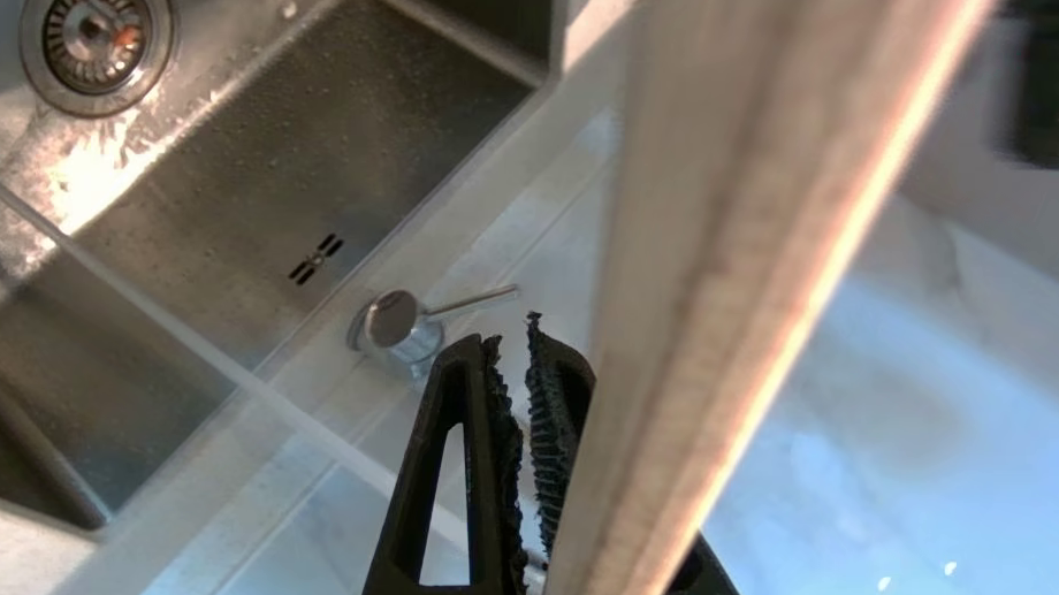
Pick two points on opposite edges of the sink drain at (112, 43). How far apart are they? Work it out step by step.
Actual size ≈ 10.8 cm
Endpoints: (21, 43), (172, 43)
Size in the image = 172 - 21 = 151 px
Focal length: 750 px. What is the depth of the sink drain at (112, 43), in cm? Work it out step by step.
Distance = focal length · actual size / size in the image = 750 · 10.8 / 151 = 53.6 cm
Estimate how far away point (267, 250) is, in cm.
57.9
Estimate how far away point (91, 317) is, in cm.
56.3
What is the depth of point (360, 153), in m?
0.605
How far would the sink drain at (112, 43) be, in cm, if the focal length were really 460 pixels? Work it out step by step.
Distance = focal length · actual size / size in the image = 460 · 10.8 / 151 = 32.9 cm
